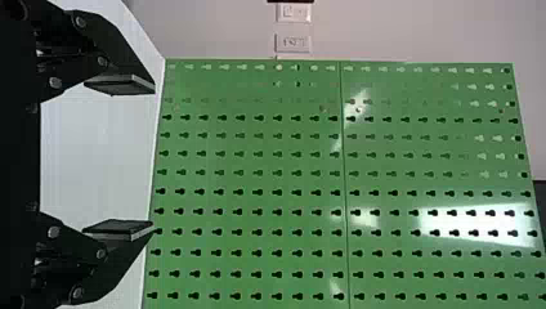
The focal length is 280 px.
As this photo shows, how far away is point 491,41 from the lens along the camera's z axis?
0.90m

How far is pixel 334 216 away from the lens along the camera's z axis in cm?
63.5

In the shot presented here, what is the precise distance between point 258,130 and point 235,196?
6.58 inches

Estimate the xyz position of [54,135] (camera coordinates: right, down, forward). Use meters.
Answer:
(-0.310, -0.029, 0.392)

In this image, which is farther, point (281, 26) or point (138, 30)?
point (281, 26)

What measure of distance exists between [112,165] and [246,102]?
0.33 m

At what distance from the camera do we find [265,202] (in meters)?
0.64

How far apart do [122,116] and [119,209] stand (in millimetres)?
180

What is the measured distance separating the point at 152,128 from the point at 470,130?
774 millimetres

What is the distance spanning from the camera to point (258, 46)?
87.5 centimetres

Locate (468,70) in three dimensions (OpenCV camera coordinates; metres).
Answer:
(0.511, -0.225, 0.718)

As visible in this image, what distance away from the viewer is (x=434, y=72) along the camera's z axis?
716 mm

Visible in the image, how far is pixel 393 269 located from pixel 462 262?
16.0 cm

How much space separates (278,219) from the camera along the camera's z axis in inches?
24.96

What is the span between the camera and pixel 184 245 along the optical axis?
24.45 inches

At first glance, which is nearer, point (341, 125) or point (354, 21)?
point (341, 125)

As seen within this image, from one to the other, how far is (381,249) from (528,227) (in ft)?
1.15

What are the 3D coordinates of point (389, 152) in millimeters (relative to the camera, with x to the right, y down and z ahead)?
(283, -9, 669)

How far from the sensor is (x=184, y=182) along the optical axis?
65.0 centimetres

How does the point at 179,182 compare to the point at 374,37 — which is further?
the point at 374,37

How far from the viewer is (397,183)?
0.65 metres
